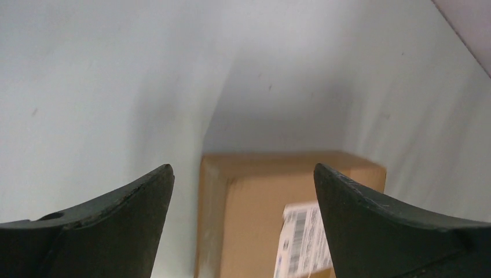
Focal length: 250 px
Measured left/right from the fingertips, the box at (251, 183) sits 6 mm to the right.
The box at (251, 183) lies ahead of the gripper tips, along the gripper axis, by 18 mm.
